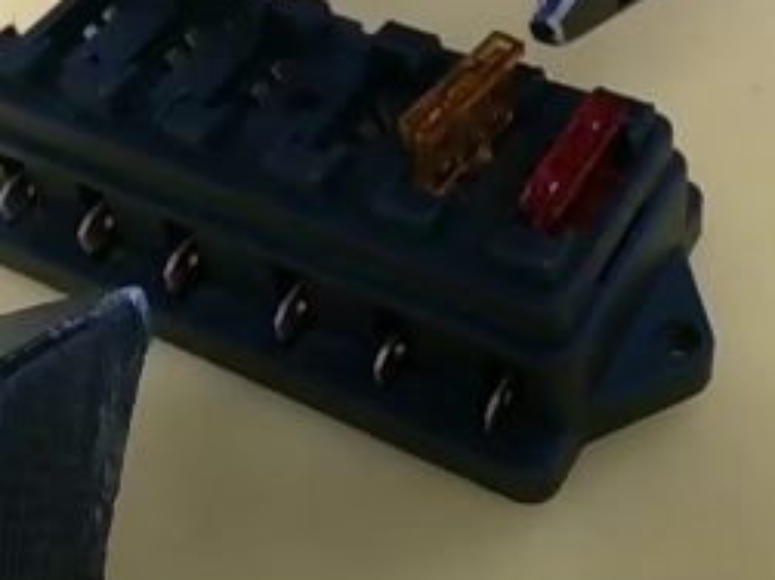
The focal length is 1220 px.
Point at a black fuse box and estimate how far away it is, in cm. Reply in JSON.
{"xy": [192, 131], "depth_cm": 15.1}
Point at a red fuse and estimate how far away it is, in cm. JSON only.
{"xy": [578, 171], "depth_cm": 13.7}
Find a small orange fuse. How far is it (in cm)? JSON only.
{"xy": [449, 131], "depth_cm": 14.0}
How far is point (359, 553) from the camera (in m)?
0.145
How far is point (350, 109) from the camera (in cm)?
15.3
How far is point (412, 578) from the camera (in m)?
0.142
